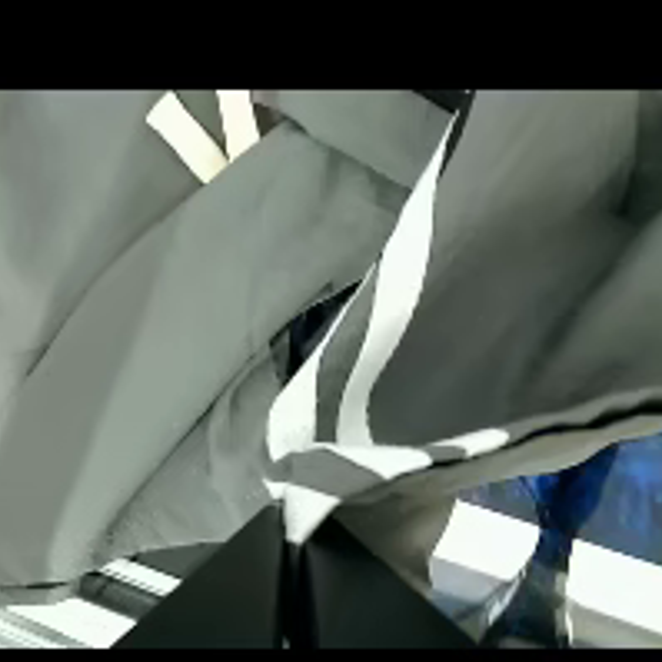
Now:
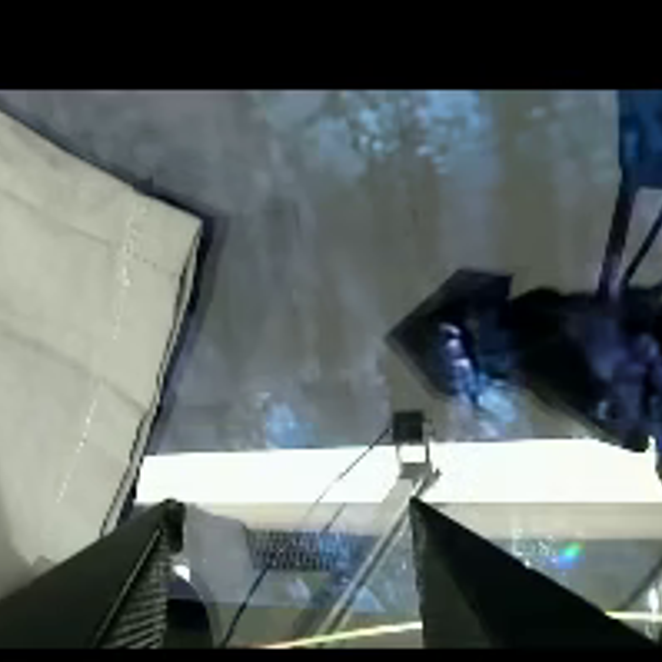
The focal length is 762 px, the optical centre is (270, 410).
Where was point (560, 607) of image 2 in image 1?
on the gripper
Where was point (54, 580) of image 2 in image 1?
on the gripper
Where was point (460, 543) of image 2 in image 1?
on the gripper
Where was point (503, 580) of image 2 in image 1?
on the gripper
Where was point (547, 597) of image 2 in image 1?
on the gripper
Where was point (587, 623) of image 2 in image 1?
on the gripper
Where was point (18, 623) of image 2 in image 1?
on the gripper
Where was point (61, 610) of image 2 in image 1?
on the gripper
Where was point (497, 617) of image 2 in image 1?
on the gripper
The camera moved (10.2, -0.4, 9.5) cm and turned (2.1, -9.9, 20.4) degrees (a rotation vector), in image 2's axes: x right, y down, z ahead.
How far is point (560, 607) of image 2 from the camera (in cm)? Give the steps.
Same point in image 1: it moves with the camera, so can't triangulate
Estimated depth ~ 11.3 cm
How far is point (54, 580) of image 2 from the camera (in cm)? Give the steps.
Same point in image 1: it moves with the camera, so can't triangulate
Estimated depth ~ 11.9 cm
